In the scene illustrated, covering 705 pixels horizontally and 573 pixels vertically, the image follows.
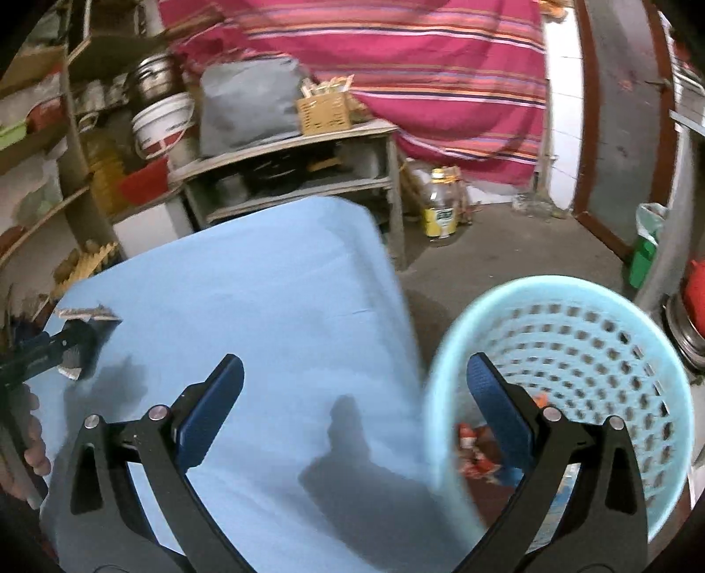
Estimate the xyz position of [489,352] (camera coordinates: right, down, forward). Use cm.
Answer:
(12.7, 6.7, 22.2)

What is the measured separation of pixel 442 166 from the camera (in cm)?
120.3

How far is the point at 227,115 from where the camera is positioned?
768 mm

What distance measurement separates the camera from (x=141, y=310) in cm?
28.4

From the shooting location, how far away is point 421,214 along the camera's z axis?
116.7cm

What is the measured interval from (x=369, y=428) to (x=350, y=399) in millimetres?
26

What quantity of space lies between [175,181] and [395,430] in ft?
3.464

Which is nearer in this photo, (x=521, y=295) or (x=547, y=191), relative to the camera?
(x=521, y=295)

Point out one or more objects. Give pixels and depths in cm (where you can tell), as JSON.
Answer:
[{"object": "yellow-labelled bottle", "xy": [439, 211], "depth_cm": 107.7}, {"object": "light blue trash basket", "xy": [580, 352], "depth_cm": 20.5}, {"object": "wrapper", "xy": [87, 319]}]

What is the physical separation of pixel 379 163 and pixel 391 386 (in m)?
0.832

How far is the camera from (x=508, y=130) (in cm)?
107.3

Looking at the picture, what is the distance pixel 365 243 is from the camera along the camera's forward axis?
1.177 ft

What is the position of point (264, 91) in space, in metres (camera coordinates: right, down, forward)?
(-0.289, -0.625, 0.711)

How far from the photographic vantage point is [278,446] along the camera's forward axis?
0.489ft

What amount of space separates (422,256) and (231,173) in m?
0.849

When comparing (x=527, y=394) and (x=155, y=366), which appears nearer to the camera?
(x=527, y=394)

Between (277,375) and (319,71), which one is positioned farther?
(319,71)

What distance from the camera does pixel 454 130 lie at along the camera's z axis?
109.0 centimetres
